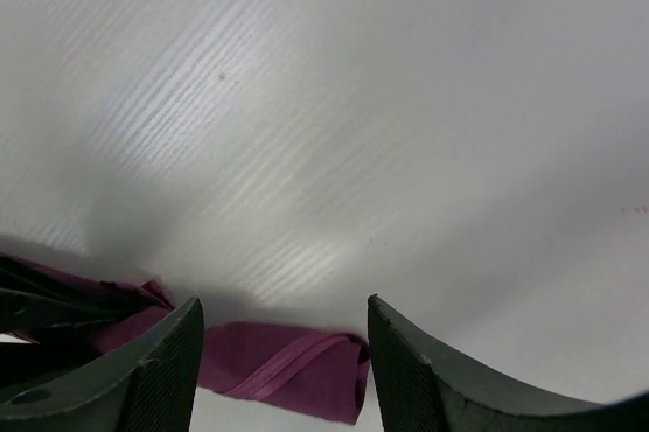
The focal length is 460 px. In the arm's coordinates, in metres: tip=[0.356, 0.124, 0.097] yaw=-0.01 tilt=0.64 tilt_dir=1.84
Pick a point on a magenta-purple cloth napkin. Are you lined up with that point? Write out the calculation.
Magenta-purple cloth napkin: at (304, 370)
Spot straight below the gripper: (320, 232)
Gap right in the picture ≈ -0.005 m
Gap up in the picture ≈ -0.070 m
Picture right, in the arm's axes = (cos(yaw), sin(yaw)) = (cos(-0.01), sin(-0.01)) = (1.000, -0.010)
Picture up, in the arm's axes = (-sin(yaw), cos(yaw)) = (0.010, 1.000)
Move = gap right × picture right + gap up × picture up = -0.005 × (1.000, -0.010) + (-0.070) × (0.010, 1.000) = (-0.006, -0.070) m
New position = tip + move = (0.356, 0.124) + (-0.006, -0.070) = (0.350, 0.054) m
Distance to move = √((-0.006)² + (-0.070)²) = 0.070 m
Lined up (within 0.02 m)? 0.070 ≥ 0.02, so no
